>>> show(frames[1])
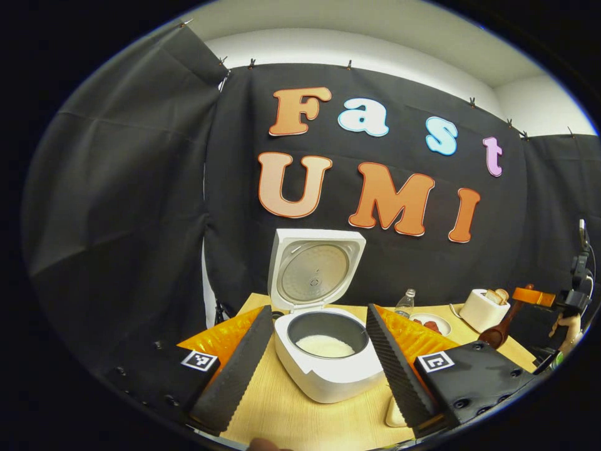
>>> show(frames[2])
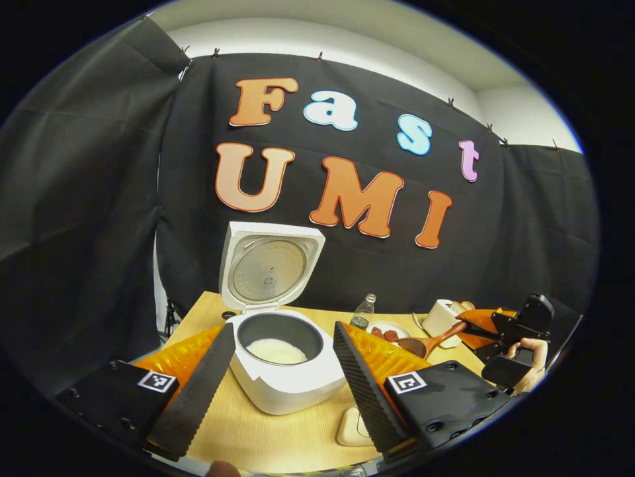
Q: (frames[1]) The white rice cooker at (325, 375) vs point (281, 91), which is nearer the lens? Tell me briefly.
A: The white rice cooker at (325, 375) sits closer.
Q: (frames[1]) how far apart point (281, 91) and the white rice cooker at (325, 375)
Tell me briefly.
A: About 46.6 inches, straight-line.
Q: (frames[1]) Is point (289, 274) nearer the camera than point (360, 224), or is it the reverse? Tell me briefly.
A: The closer one is point (289, 274).
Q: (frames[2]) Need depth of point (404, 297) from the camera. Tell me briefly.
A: About 40.3 inches from the camera.
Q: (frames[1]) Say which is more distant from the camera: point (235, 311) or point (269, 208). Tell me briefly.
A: point (235, 311)
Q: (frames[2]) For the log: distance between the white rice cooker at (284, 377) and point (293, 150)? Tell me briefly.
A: Looks like 33.1 inches.
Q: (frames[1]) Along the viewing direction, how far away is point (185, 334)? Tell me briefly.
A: It's 30.8 inches away.
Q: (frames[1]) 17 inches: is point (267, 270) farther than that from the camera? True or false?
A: True
